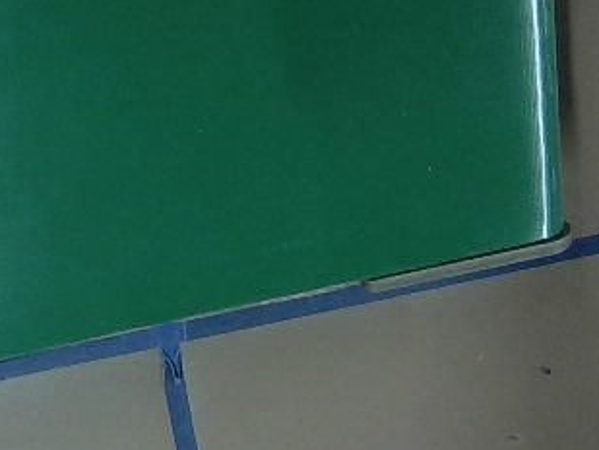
Depth estimate for the spot at pixel 576,445, please. Use meters.
0.474 m.
Depth estimate for the spot at pixel 125,303, please. Use meters.
0.314 m.
Depth estimate for the spot at pixel 287,322, please. Use meters.
0.411 m.
Depth estimate for the spot at pixel 526,357, please. Use meters.
0.448 m.
Depth estimate for the spot at pixel 351,20, please. Use meters.
0.297 m.
Depth estimate for the spot at pixel 225,439, please. Use meters.
0.425 m.
Measure the spot at pixel 225,439 to the spot at pixel 351,20, straight line. Use meters.
0.217 m.
Give me the range from the camera to the spot at pixel 479,4. Use meters.
0.305 m.
